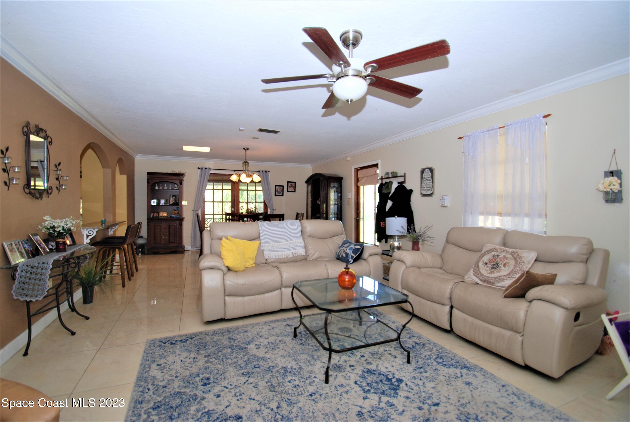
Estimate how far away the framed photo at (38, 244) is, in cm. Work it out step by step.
Endpoints: (33, 233), (45, 254)
Physical span ≈ 23.0 cm
Span in the image = √((45 - 33)² + (254 - 233)²) = 24 px
Focal length ≈ 260 px
Depth = focal length × physical span / span in the image = 260 × 23.0 / 24 = 249.2 cm
